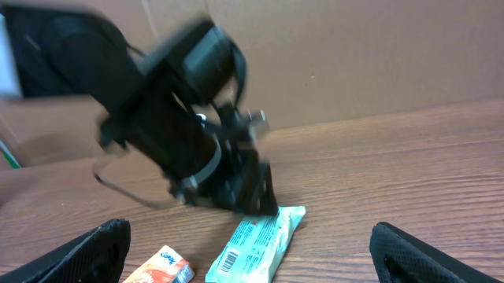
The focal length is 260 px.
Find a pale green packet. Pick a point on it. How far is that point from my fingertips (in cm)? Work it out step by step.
Where the fingertips would meet: pixel (249, 234), depth ≈ 9.5 cm
Pale green packet: pixel (247, 262), depth ≈ 28.3 cm
Forward = object depth - fingertip depth = 28.3 - 9.5 = 18.8 cm
Right of the fingertips ≈ -0.2 cm
Down from the fingertips ≈ 10.1 cm
Total distance = √(forward² + right² + down²) = √(18.8² + (-0.2)² + 10.1²) = 21.3 cm
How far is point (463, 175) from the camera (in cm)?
35.0
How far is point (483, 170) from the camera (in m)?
0.350
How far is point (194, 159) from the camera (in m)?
0.236
